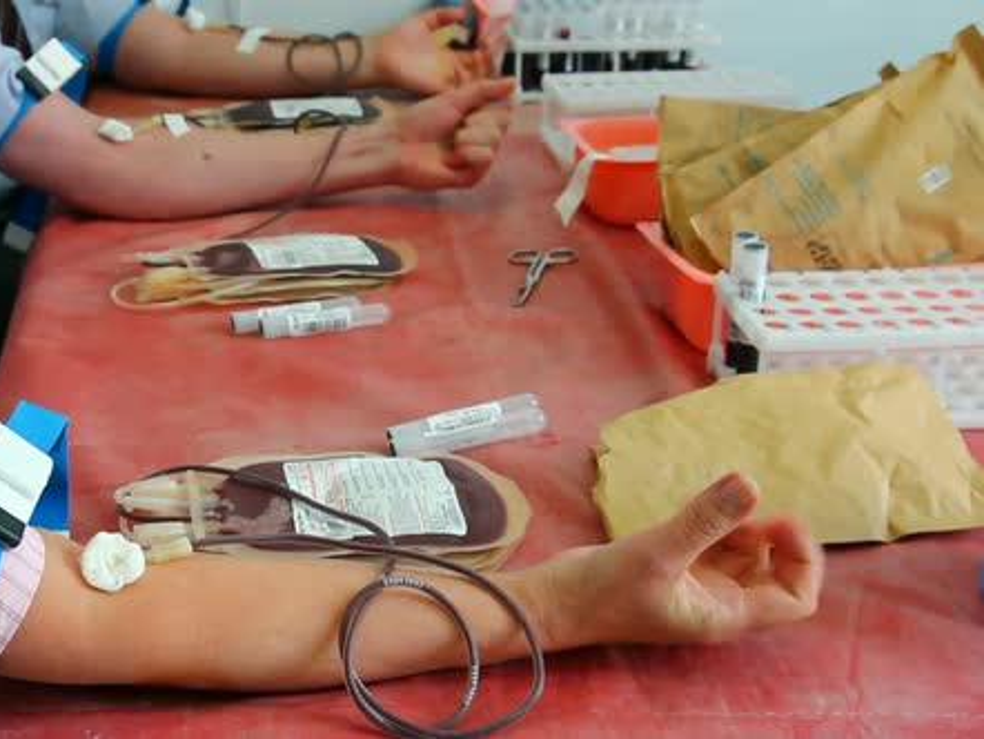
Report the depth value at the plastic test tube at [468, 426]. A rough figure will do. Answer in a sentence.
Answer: Along the camera's viewing axis, the plastic test tube at [468, 426] is 100cm out.
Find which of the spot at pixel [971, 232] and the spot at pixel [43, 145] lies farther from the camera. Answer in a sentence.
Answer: When the spot at pixel [971, 232] and the spot at pixel [43, 145] are compared by camera distance, the farther is the spot at pixel [43, 145].
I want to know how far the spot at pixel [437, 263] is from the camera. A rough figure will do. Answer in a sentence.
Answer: The depth of the spot at pixel [437, 263] is 123cm.
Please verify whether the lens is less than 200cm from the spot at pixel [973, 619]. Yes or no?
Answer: Yes
